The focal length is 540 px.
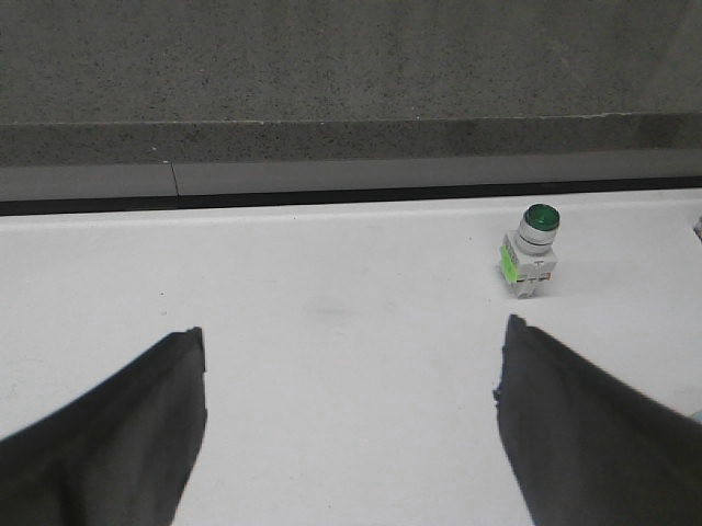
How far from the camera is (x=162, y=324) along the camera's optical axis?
0.41 m

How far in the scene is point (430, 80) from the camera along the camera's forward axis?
0.49m

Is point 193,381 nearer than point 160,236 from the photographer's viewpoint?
Yes

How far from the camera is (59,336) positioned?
1.289ft

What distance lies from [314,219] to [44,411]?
253mm

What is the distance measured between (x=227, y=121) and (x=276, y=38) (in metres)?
0.15

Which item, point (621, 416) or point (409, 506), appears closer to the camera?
point (621, 416)

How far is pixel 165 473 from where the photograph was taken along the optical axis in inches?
3.59

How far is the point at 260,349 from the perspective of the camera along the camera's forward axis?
1.297ft

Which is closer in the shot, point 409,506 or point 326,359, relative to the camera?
point 409,506

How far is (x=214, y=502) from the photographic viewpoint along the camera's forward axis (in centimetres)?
32.1

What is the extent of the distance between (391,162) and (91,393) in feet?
1.41

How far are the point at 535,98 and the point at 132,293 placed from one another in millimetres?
378

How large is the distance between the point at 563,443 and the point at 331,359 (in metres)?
0.31

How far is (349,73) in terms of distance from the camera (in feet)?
1.62

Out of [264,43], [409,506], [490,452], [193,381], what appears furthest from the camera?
[264,43]

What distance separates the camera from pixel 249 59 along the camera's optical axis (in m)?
0.50

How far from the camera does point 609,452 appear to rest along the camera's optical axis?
0.08m

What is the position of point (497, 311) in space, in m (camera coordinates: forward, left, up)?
(0.431, -0.116, -0.058)

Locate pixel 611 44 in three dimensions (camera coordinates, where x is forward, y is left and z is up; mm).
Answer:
(561, -268, 201)

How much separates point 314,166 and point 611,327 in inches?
11.00

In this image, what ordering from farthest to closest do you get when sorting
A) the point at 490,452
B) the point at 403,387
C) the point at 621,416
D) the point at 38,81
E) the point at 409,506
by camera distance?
the point at 38,81 → the point at 403,387 → the point at 490,452 → the point at 409,506 → the point at 621,416

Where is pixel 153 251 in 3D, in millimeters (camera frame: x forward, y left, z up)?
(455, 168, -11)
